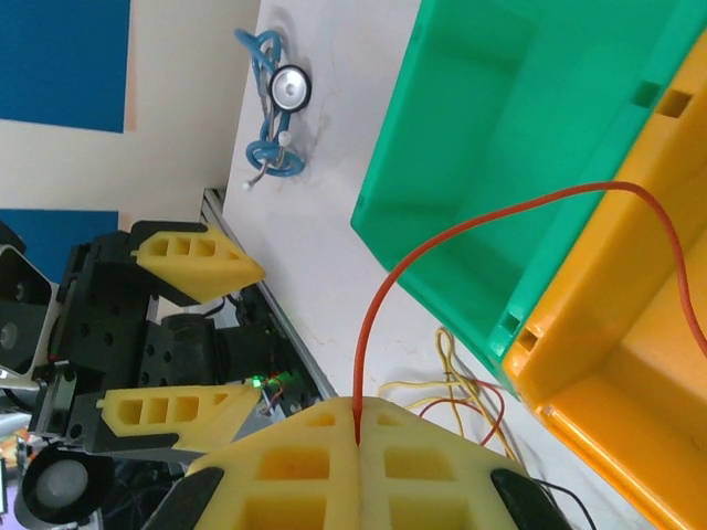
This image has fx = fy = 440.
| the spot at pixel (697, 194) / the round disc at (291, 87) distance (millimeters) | 369 |
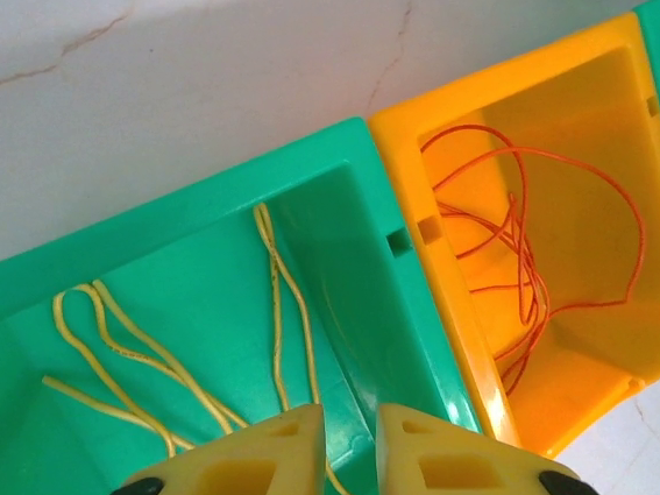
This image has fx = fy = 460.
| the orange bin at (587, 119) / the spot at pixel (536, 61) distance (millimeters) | 56 |
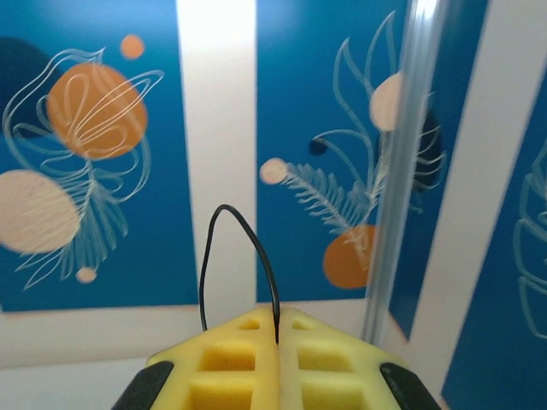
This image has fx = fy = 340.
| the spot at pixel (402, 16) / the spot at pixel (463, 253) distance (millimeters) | 396 |
